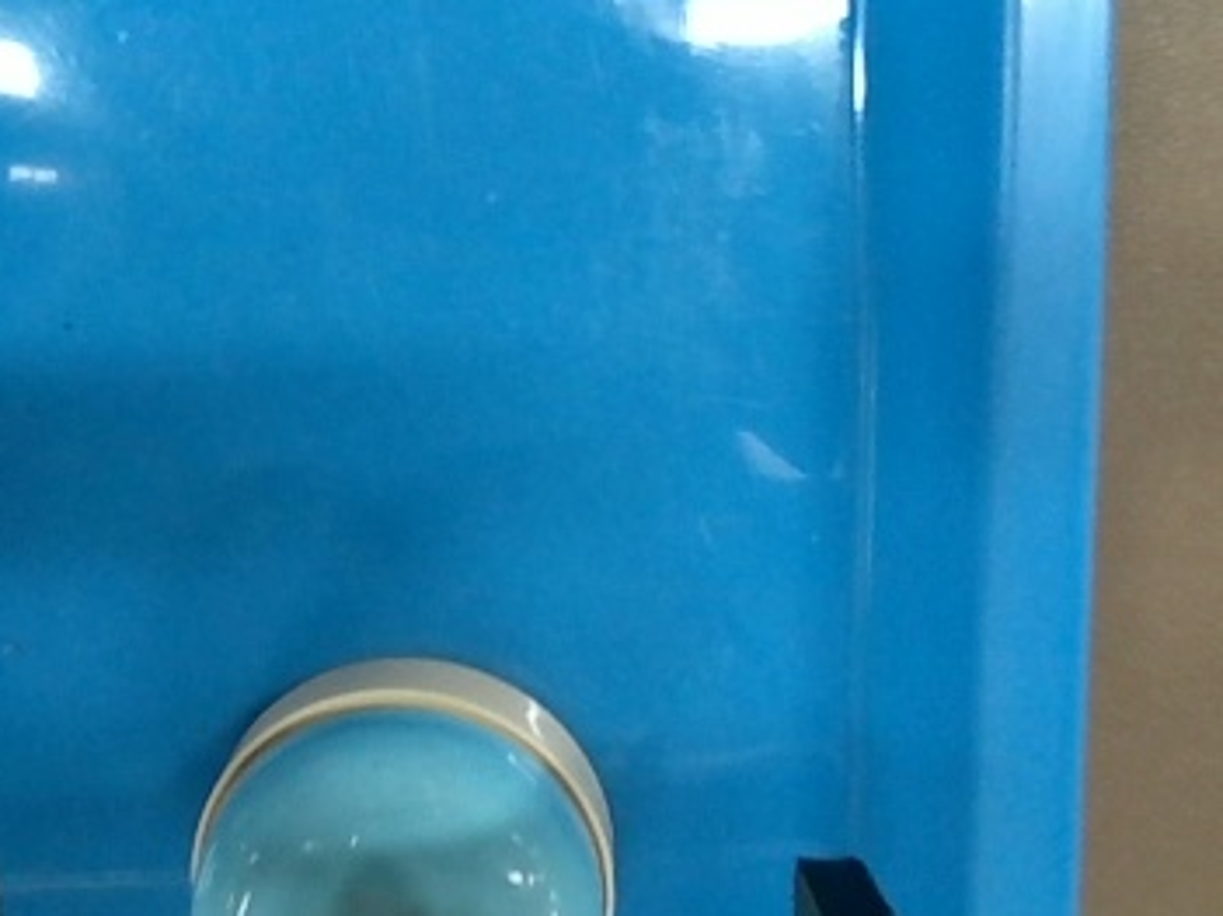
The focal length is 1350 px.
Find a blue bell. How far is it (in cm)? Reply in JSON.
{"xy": [405, 886], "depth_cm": 17.8}
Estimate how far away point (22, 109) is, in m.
0.200
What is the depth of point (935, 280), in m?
0.180
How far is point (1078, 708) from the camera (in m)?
0.174
